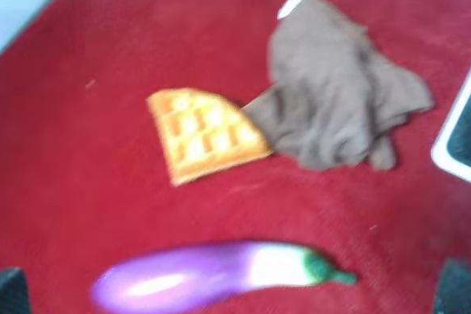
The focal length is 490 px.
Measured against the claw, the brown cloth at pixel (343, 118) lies right.
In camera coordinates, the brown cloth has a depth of 377mm.
